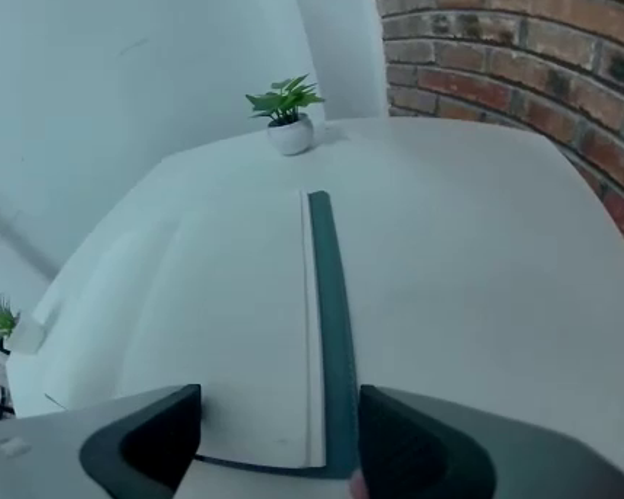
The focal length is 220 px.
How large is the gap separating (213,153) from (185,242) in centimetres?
25.7

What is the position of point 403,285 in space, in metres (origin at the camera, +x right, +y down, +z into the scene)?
(0.060, 0.022, 0.139)

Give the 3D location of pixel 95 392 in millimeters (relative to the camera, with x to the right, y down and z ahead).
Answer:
(-171, 111, 101)

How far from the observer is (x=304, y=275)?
15.1 centimetres

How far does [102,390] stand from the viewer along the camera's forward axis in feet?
0.333

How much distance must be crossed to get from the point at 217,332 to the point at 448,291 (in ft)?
0.504

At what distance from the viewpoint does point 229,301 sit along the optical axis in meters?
0.144

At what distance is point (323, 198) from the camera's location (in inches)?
8.25

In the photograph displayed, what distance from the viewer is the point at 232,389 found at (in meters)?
0.103

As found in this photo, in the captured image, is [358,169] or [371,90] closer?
[358,169]

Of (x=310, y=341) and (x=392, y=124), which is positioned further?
(x=392, y=124)

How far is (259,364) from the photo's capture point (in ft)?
0.369

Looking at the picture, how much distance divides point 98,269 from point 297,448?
314 millimetres

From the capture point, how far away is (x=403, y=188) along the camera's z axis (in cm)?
20.5

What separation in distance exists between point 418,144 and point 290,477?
0.336m

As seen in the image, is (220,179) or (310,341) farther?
(220,179)

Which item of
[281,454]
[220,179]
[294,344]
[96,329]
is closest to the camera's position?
[281,454]

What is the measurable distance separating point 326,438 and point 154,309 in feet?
0.528

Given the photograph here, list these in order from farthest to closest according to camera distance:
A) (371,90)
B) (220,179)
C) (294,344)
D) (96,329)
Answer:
(371,90) → (220,179) → (96,329) → (294,344)

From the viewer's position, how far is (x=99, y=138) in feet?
1.389

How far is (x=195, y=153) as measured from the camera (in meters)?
0.414

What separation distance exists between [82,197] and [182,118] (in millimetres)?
420

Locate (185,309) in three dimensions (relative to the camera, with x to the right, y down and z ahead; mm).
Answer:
(-96, 44, 145)
